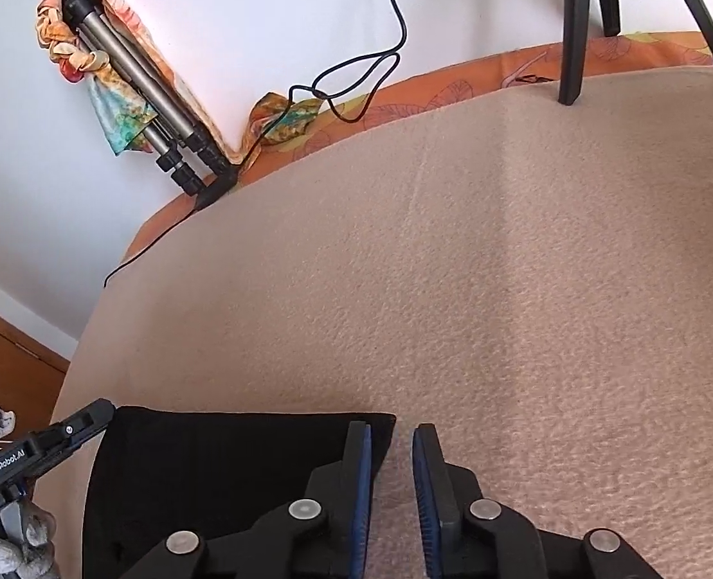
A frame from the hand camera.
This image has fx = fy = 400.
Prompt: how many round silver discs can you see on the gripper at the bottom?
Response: there are four of them.

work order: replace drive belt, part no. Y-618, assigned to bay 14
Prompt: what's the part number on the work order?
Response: the part number is Y-618.

Prompt: closer to camera: the point at (161, 130) or the point at (472, 506)?
Response: The point at (472, 506)

Prompt: depth from camera for the orange printed sheet located at (442, 75)
Give it in inches.
Response: Around 13.1 inches

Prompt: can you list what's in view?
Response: black gripper, black cloth, beige covering, patterned orange cloth, black cable, metal poles, dark legs, gloved hand

Prompt: Identify whichever of the point at (340, 288) and the point at (584, 280) lies farther from the camera.
Response: The point at (340, 288)

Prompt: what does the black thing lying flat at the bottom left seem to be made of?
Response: it looks like it's made of fabric.

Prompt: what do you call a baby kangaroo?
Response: a baby kangaroo is called a joey.

